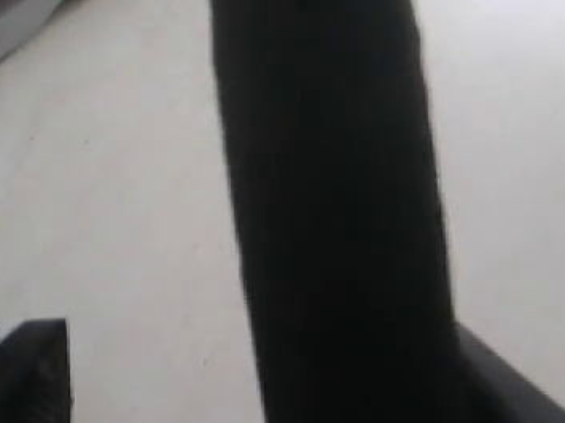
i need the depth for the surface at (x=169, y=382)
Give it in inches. 7.5
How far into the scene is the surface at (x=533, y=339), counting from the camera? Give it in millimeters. 224
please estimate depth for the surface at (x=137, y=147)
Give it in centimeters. 20.1
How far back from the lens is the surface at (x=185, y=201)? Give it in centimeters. 20.2
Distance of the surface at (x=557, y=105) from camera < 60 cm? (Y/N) Y
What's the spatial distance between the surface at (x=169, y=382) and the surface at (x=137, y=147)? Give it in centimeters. 6.0
